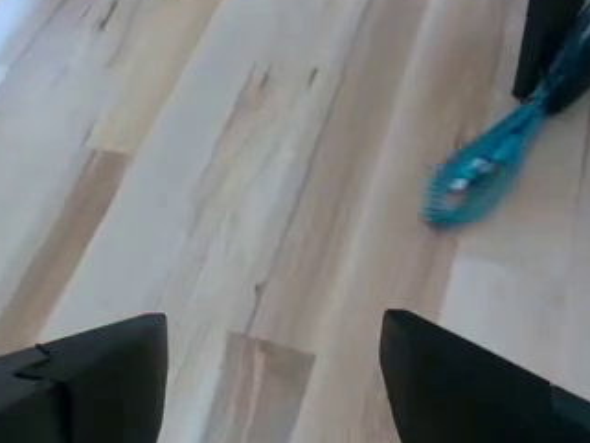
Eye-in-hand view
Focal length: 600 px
Input: depth of pixel (46,370)
(in centimeters) Just the number.
Output: 6.8
Input: how far between pixel (309,342) and pixel (313,4)
(in centimeters) Just the number.
Output: 22.4
Input: depth of pixel (225,271)
(in centimeters) Just the number.
Output: 28.3
